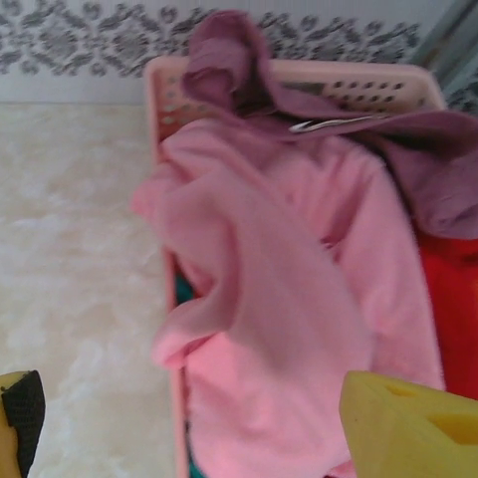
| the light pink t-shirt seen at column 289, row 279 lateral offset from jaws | right: 1.7 inches |
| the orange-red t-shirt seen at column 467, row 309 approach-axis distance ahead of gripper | 3.3 inches |
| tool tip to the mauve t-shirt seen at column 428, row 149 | 7.4 inches |
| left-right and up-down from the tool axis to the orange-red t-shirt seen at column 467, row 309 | right: 5.2 inches, down: 1.5 inches |
